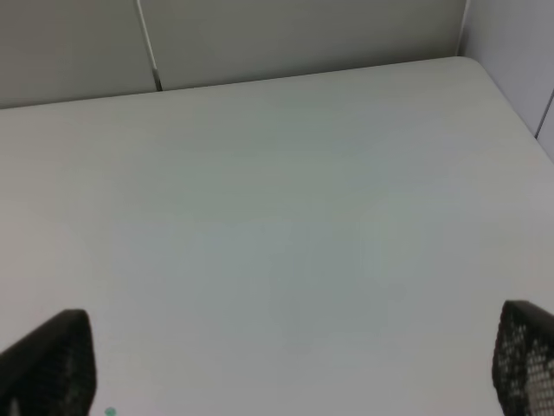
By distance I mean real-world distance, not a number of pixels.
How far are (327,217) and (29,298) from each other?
0.895ft

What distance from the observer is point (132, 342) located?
16.70 inches

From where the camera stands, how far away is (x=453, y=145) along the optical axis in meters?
0.569

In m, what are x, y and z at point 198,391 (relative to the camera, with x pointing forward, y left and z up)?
(0.395, 0.060, -0.135)

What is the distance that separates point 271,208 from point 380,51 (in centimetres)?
32.8

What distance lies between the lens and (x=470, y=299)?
43.9 cm

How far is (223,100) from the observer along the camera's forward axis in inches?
25.27

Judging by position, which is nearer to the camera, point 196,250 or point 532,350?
point 532,350

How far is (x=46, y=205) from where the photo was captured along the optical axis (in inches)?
20.94

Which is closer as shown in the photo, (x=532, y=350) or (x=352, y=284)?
(x=532, y=350)

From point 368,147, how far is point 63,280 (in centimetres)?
33.1

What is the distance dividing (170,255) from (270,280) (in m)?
0.096

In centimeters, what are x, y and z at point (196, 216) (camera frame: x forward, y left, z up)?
(51.4, 8.0, -0.6)

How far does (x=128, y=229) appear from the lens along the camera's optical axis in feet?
1.661

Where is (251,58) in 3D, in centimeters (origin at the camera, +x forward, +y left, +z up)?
(70.8, 3.6, 20.3)

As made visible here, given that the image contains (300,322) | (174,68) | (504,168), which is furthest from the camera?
(174,68)

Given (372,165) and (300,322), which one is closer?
(300,322)

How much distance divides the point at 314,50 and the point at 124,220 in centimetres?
35.7

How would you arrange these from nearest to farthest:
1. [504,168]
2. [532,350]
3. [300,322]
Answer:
[532,350]
[300,322]
[504,168]

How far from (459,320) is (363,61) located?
42.1 cm

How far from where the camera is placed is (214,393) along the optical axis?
0.393 meters

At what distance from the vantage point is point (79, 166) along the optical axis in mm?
571

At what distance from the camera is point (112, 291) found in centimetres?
45.8
